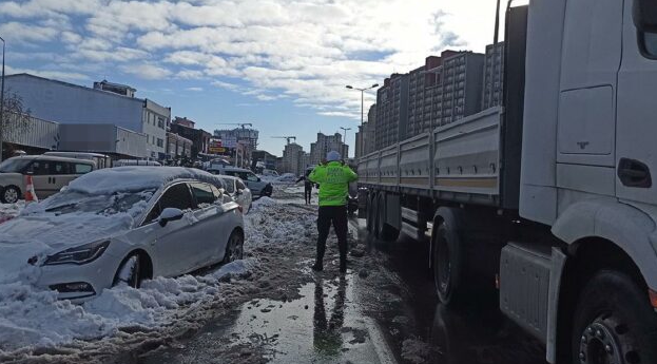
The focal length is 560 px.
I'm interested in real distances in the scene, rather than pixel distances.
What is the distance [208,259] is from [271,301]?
160 cm

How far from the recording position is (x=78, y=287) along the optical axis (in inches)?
218

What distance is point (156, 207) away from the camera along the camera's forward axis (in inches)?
275

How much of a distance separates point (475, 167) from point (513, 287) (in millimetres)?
1710

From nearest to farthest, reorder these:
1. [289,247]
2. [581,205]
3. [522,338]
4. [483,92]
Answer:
[581,205], [522,338], [483,92], [289,247]

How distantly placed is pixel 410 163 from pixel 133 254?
5004mm

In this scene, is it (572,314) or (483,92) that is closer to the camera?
(572,314)

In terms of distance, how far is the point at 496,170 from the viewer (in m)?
5.11

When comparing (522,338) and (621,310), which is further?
(522,338)

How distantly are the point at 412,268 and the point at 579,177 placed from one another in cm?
628

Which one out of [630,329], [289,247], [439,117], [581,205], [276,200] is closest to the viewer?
[630,329]

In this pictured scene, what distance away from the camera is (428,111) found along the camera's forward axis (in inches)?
383

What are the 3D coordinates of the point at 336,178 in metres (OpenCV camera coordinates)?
(0.14, -0.05, 9.18)

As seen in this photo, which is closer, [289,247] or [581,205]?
[581,205]

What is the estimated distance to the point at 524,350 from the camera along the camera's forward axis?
17.1 ft

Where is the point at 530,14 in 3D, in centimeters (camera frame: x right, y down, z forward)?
(159, -131, 439)

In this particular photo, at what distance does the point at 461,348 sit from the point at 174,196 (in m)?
4.27

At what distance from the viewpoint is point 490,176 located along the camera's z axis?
17.3ft

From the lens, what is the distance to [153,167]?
8467 millimetres

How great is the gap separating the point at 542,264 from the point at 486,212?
2111 mm

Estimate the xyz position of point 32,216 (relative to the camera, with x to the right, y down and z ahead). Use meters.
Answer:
(-3.63, 0.43, 6.86)

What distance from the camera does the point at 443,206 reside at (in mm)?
7335

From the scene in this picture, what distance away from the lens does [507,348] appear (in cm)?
528
